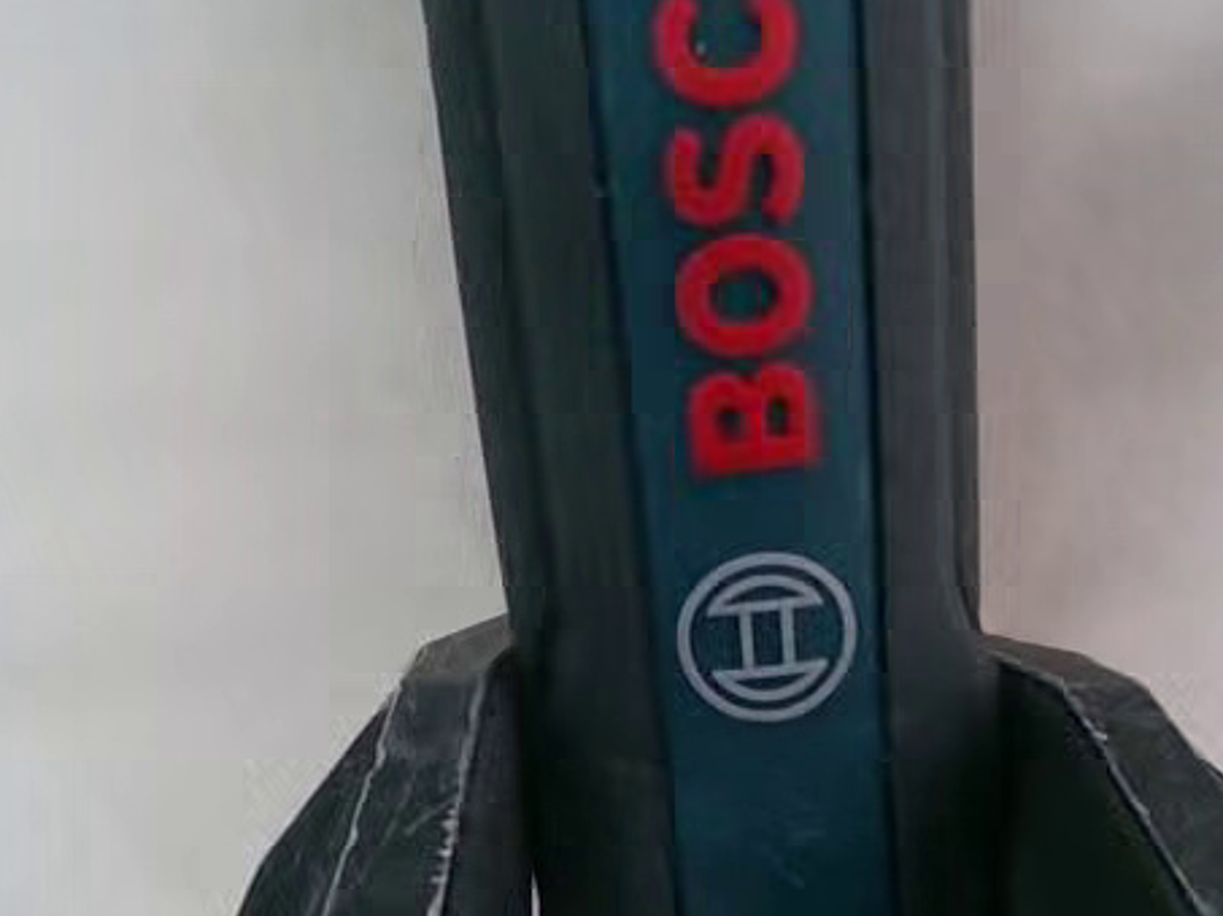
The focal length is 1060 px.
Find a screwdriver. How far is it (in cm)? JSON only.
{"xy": [703, 95], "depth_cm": 6.0}
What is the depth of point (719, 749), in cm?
7.3
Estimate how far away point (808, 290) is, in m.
0.064
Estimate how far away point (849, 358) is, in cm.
6.6
